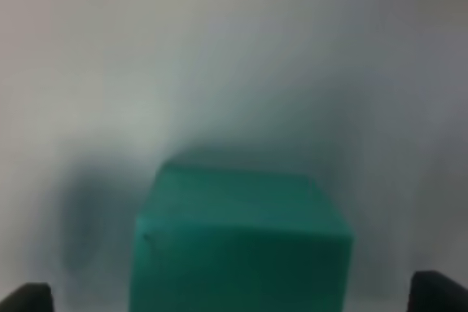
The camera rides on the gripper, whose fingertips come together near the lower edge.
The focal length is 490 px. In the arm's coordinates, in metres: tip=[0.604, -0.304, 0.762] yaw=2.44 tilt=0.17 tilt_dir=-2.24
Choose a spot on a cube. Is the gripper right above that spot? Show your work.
Cube: pixel (241, 266)
Where the gripper would land: (224, 305)
Gap right in the image ≈ 0.003 m
Gap up in the image ≈ 0.017 m
Image right, in the arm's axes = (cos(yaw), sin(yaw)) = (cos(2.44), sin(2.44)) = (-0.764, 0.645)
Image up, in the arm's axes = (-sin(yaw), cos(yaw)) = (-0.645, -0.764)
Move = gap right · image right + gap up · image up = 0.003 · (-0.764, 0.645) + 0.017 · (-0.645, -0.764) = (-0.013, -0.011) m
Goal = tip + move = (0.604, -0.304) + (-0.013, -0.011) = (0.591, -0.315) m
Length of the move = √((-0.013)² + (-0.011)²) = 0.017 m
Lined up (within 0.02 m)? 0.017 < 0.02, so yes
